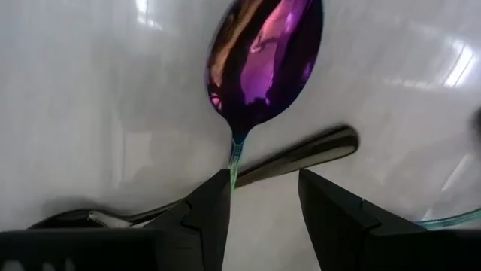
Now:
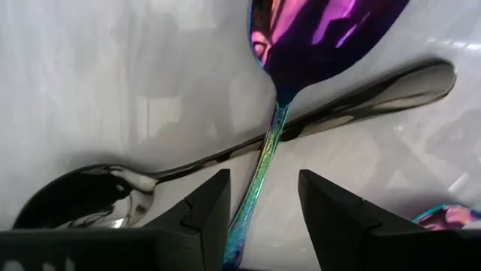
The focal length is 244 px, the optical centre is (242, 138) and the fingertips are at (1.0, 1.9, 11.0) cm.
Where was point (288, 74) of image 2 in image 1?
[240, 115]
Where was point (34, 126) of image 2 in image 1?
[22, 168]
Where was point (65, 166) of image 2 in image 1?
[43, 212]
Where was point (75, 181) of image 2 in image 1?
[54, 224]
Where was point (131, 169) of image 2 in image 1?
[108, 213]
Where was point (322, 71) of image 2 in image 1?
[265, 113]
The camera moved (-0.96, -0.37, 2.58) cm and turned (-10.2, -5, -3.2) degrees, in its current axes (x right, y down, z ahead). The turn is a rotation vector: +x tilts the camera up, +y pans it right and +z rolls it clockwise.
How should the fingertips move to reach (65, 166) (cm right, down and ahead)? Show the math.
In image 1: (43, 212)
Lens distortion: small
Without the rotation = (43, 212) rotated by (10.2, 5, 3.2) degrees = (79, 154)
Parallax in x = 79 - 65 = 14 px
Pixels from centre = 79 - 242 = -163 px
Depth = (focal length * move right - pixels from centre * move ahead) / parallax = (244 * (-0.96) - (-163) * 2.58) / 14 = (-234.24 - (-420.54)) / 14 = 186.3 / 14 = 13.3 cm
Right of the camera: about -9.8 cm
Down from the camera: about 1.6 cm
Offset = (right, down, depth) - fingertips = (-9.8, 1.6, 13.3) - (1.0, 1.9, 11.0) = (-10.8, -0.3, 2.3) cm
If I closed now, would that point be between the fingertips? no
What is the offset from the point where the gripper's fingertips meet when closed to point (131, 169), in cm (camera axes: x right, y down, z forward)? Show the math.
In image 1: (108, 213)
Lens distortion: small
Without the rotation = (108, 213) rotated by (10.2, 5, 3.2) degrees = (136, 159)
Parallax in y = 159 - 169 = -10 px
Pixels from centre = 159 - 138 = 21 px
Depth = (focal length * move down - pixels from centre * move ahead) / parallax = (244 * (-0.37) - 21 * 2.58) / (-10) = (-90.28 - 54.18) / (-10) = -144.46 / (-10) = 14.4 cm
Right of the camera = (x - centre x) * depth / focal length = (131 - 242) * 14.4 / 244 = -6.6 cm
Down from the camera = (y - centre y) * depth / focal length = (169 - 138) * 14.4 / 244 = 1.8 cm
Offset = (right, down, depth) - fingertips = (-6.6, 1.8, 14.4) - (1.0, 1.9, 11.0) = (-7.6, -0.1, 3.4) cm
If I closed now, would that point be between the fingertips? no
